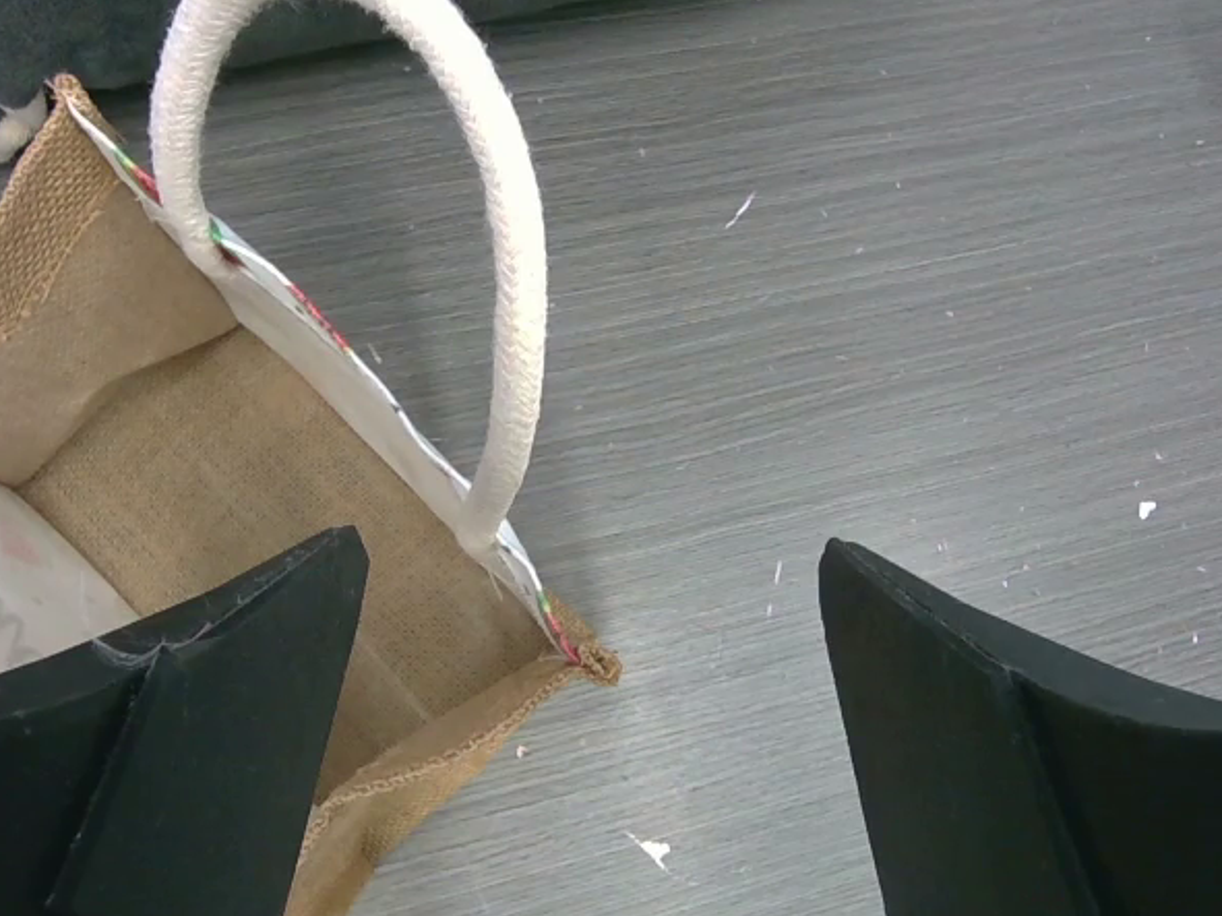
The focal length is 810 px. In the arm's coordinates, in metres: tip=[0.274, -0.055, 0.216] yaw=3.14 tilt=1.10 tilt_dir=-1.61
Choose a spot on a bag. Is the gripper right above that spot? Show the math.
Bag: pixel (263, 445)
Spot straight below the gripper: (557, 598)
Error right in the image ≈ -0.127 m
Error up in the image ≈ 0.063 m
Image right, in the arm's axes = (cos(yaw), sin(yaw)) = (cos(3.14), sin(3.14)) = (-1.000, 0.002)
Image up, in the arm's axes = (-sin(yaw), cos(yaw)) = (-0.002, -1.000)
Move = error right * image right + error up * image up = -0.127 * (-1.000, 0.002) + 0.063 * (-0.002, -1.000) = (0.127, -0.063) m
Goal = tip + move = (0.274, -0.055) + (0.127, -0.063) = (0.401, -0.118) m
Distance to move = sqrt(0.127^2 + (-0.063)^2) = 0.142 m
Lined up (within 0.02 m)? 0.142 >= 0.02, so no
